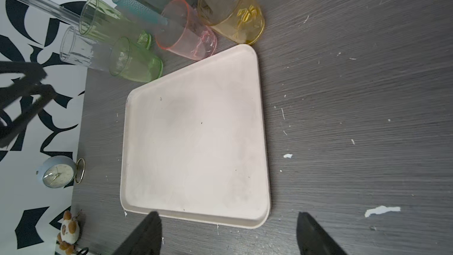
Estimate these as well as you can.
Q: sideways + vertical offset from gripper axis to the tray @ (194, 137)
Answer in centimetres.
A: 7.8 centimetres to the left, 13.0 centimetres down
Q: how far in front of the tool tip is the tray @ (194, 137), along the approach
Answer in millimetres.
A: 254 millimetres
